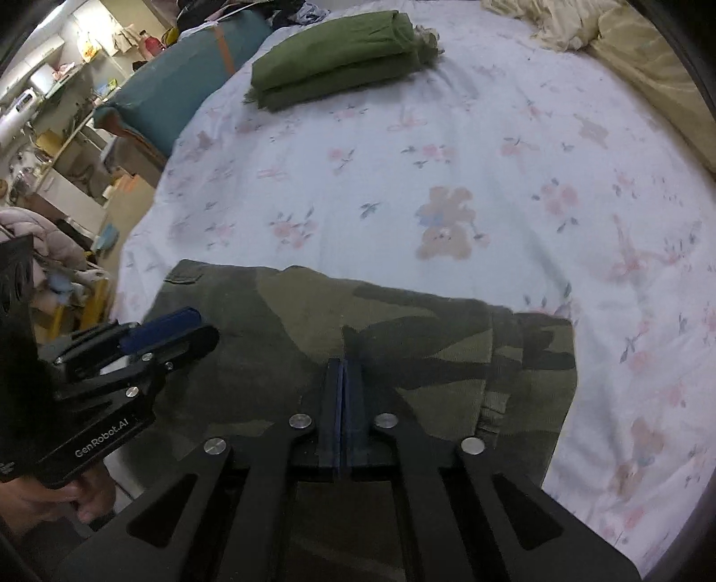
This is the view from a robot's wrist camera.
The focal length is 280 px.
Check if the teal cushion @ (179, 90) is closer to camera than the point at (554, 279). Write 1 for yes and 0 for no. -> 0
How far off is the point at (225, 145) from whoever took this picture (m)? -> approx. 0.378m
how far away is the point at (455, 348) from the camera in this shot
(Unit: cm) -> approx. 11.2cm
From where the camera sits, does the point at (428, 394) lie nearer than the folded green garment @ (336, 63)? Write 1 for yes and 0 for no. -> 1
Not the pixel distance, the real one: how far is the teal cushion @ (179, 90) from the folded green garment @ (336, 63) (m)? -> approx. 0.379m
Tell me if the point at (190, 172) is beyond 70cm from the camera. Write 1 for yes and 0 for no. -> 0
